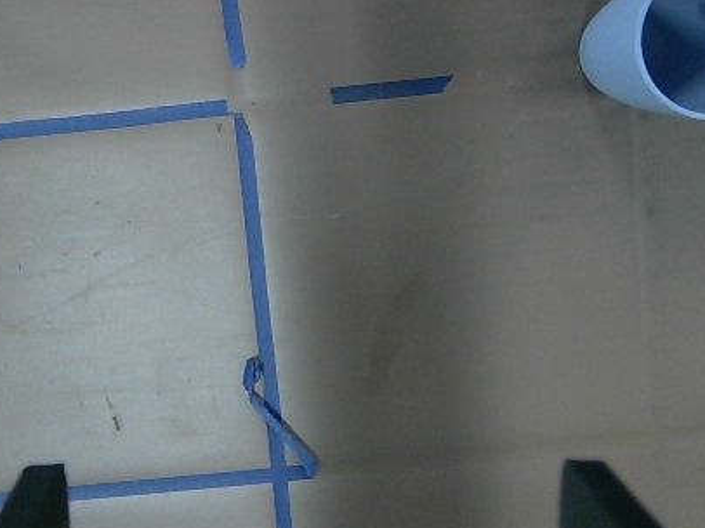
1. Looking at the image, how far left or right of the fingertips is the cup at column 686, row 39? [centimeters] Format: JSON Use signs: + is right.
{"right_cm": 23.5}
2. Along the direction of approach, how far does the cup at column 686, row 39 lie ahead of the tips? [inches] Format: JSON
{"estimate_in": 12.3}
